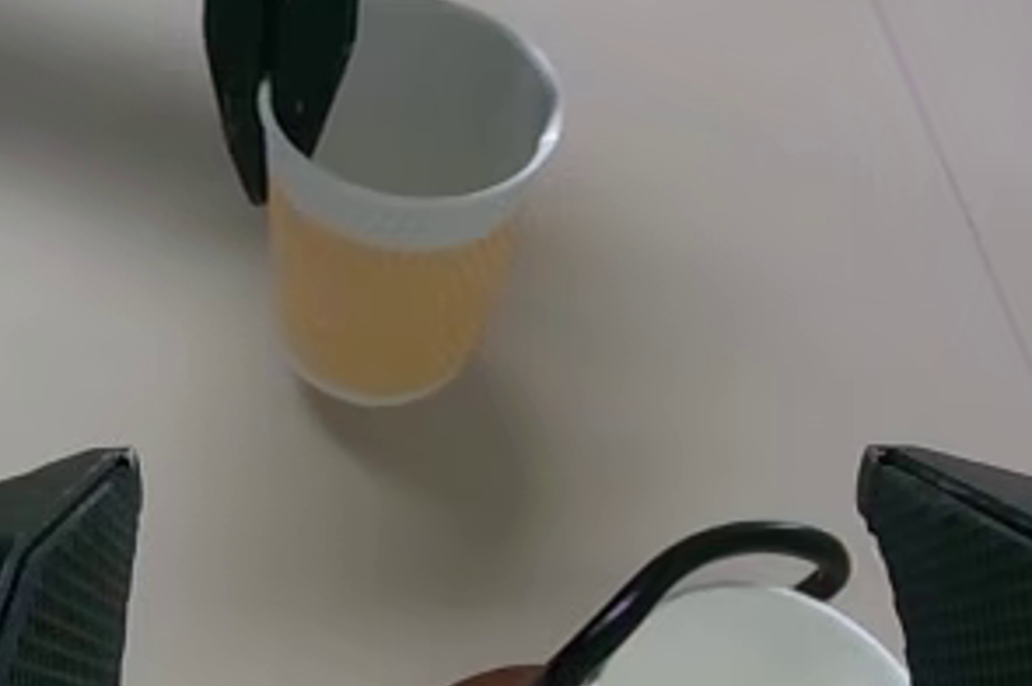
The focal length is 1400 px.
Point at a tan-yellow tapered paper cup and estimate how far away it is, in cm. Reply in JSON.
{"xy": [407, 236], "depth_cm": 31.7}
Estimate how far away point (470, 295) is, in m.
0.348
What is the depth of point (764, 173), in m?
0.484
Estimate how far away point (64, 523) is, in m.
0.086
